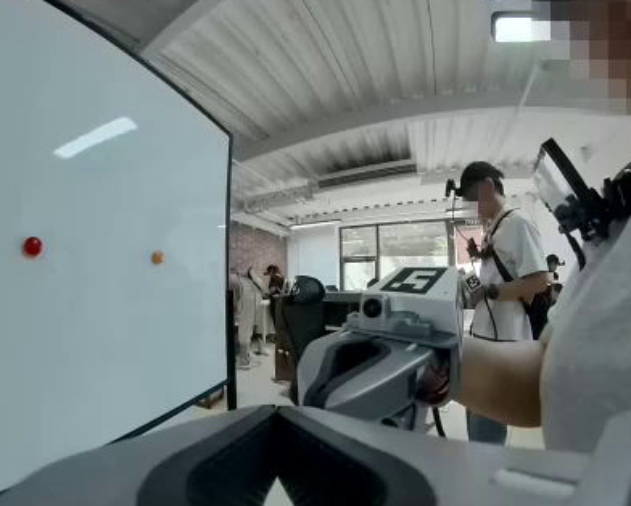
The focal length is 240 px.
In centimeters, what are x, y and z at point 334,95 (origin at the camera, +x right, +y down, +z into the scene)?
(23.3, -164.3, 239.8)

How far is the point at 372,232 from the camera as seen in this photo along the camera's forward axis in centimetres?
532.1

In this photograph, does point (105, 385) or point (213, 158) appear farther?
point (213, 158)

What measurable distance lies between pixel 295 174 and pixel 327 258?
1979mm

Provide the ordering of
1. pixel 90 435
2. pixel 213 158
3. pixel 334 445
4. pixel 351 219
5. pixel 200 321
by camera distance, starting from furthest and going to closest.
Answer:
pixel 351 219 → pixel 213 158 → pixel 200 321 → pixel 90 435 → pixel 334 445

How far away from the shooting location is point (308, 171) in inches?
164.88

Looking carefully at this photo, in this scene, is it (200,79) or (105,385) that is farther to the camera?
(200,79)

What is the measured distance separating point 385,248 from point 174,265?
199.37 inches

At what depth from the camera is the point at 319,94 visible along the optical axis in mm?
2362

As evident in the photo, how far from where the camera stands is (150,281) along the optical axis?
47.8cm

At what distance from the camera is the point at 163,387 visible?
467mm

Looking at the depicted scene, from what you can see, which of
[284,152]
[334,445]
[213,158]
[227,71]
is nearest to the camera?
[334,445]

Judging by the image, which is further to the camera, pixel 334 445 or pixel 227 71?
pixel 227 71

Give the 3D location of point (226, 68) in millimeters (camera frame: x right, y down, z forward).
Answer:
(-731, -1703, 1874)

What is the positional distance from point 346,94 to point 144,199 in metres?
2.54

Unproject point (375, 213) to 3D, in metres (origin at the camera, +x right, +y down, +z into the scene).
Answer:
(1.239, -0.815, 5.050)

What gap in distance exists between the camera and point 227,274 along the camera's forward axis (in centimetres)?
79.6

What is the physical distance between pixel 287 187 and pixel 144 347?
13.994ft

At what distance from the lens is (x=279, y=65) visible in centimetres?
192.7

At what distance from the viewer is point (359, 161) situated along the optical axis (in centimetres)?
393.6

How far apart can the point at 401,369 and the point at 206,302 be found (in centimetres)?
66.7

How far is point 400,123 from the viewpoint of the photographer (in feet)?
8.25

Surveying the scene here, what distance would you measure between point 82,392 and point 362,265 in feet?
17.36
